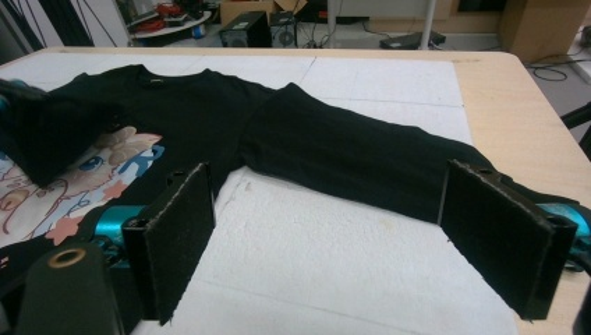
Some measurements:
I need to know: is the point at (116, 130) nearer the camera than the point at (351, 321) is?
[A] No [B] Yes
[A]
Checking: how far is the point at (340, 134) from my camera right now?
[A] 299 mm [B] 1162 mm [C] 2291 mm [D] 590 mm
[A]
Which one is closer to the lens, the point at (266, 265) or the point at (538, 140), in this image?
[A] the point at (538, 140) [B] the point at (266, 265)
[B]
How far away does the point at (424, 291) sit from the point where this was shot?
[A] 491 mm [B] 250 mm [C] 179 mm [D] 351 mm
[C]
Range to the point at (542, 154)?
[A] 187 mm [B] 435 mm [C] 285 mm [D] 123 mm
[C]
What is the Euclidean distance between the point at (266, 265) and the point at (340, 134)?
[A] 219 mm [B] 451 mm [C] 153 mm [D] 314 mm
[C]
